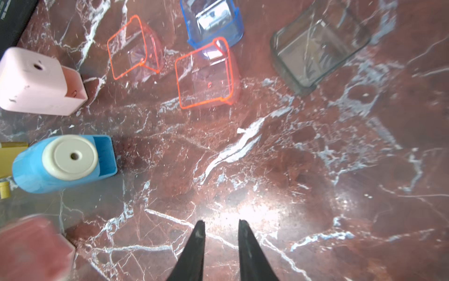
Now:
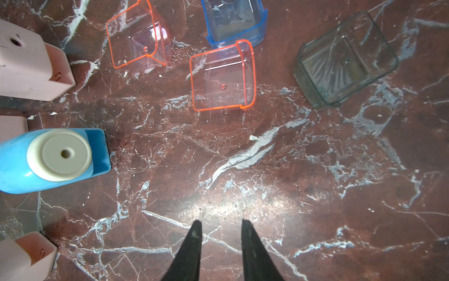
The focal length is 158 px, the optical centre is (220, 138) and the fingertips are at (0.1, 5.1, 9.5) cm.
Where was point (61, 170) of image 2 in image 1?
[70, 170]
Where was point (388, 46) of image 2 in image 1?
[366, 24]
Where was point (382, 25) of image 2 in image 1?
[357, 5]
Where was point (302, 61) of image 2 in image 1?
[279, 50]
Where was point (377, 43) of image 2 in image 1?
[353, 23]
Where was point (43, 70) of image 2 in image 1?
[60, 88]
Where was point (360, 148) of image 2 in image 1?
[348, 130]
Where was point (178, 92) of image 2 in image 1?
[170, 95]
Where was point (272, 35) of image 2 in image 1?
[251, 32]
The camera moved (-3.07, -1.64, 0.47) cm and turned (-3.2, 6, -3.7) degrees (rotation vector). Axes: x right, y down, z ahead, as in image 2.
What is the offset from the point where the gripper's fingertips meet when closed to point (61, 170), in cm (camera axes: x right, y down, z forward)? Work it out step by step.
Match in image 1: (70, 170)
Lens distortion: small
With the camera's turn undone = (70, 170) rotated by (3.2, -6, 3.7) degrees = (35, 153)
Shift in x = 35 - 61 = -26 px
Pixels from centre = 35 - 220 = -185 px
Depth = (focal length * move right - pixels from centre * move ahead) / shift = (158 * (-3.07) - (-185) * 0.47) / (-26) = (-485.06 - (-86.95)) / (-26) = -398.11 / (-26) = 15.3 cm
Right of the camera = (x - centre x) * depth / focal length = (61 - 220) * 15.3 / 158 = -15.4 cm
Down from the camera = (y - centre y) * depth / focal length = (170 - 138) * 15.3 / 158 = 3.1 cm
Offset = (right, down, depth) - fingertips = (-15.4, 3.1, 15.3) - (0.1, 5.1, 9.5) = (-15.5, -2.0, 5.8) cm
Between the fingers? no
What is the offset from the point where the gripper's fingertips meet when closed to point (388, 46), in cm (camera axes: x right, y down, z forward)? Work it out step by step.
Match in image 1: (366, 24)
Lens distortion: small
With the camera's turn undone = (366, 24) rotated by (3.2, -6, 3.7) degrees = (349, 30)
Shift in x = 349 - 388 = -39 px
Pixels from centre = 349 - 220 = 129 px
Depth = (focal length * move right - pixels from centre * move ahead) / shift = (158 * (-3.07) - 129 * 0.47) / (-39) = (-485.06 - 60.63) / (-39) = -545.69 / (-39) = 14.0 cm
Right of the camera: about 15.0 cm
Down from the camera: about -7.6 cm
Offset = (right, down, depth) - fingertips = (15.0, -7.6, 14.0) - (0.1, 5.1, 9.5) = (14.9, -12.7, 4.5) cm
Between the fingers? no
